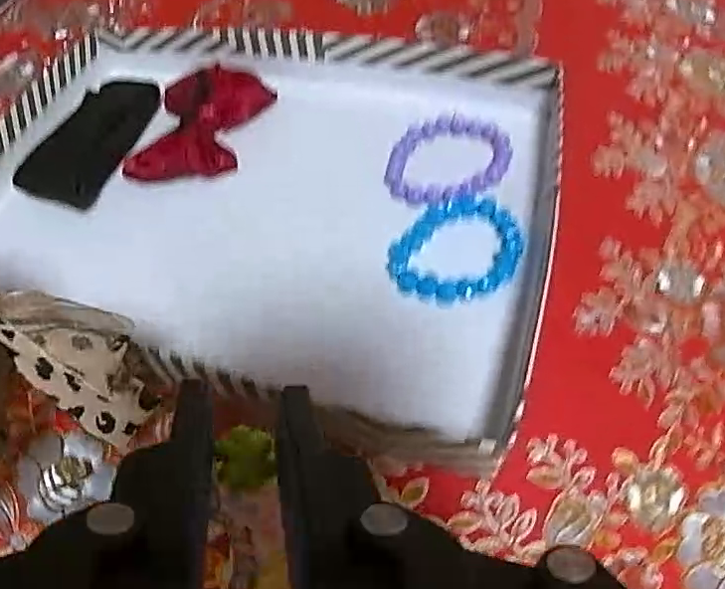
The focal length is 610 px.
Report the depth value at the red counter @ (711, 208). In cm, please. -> About 29.5 cm.
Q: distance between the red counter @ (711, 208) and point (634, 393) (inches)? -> About 5.0 in.
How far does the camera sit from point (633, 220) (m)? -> About 0.295 m.
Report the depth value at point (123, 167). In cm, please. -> About 33.6 cm.
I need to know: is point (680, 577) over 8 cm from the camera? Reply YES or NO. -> YES.
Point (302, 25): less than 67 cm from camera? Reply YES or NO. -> YES.
